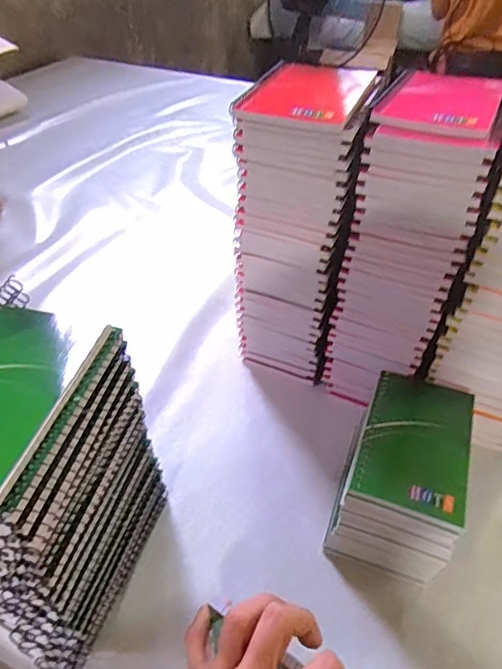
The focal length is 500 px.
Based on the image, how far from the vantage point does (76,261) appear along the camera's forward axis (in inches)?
27.26

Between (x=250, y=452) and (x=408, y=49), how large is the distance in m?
2.148

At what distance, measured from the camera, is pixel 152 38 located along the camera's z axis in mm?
1759

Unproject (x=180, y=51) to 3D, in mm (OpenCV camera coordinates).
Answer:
(-273, -1088, 1911)

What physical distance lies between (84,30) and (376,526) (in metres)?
1.761

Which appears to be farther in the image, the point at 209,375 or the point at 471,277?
the point at 209,375

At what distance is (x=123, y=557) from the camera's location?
367 millimetres

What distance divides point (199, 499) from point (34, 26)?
1550 mm

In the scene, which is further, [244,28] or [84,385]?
[244,28]

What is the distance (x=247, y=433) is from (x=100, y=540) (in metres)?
0.193

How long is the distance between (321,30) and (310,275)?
1790 millimetres

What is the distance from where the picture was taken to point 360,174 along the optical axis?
0.366 meters

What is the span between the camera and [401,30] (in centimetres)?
197.9

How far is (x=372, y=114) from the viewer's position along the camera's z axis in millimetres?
355

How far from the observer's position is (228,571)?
385 millimetres

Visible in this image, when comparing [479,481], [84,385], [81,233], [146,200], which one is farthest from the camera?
[146,200]

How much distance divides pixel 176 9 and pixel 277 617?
207.6cm

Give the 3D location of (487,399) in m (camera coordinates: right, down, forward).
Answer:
(0.215, 0.059, 0.449)

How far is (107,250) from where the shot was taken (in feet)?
2.391

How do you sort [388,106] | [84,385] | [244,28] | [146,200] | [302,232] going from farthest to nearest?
[244,28] > [146,200] > [302,232] > [388,106] > [84,385]

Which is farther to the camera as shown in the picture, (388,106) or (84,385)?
(388,106)

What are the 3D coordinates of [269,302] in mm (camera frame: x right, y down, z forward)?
(18, -32, 482)

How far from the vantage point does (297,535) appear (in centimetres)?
40.8
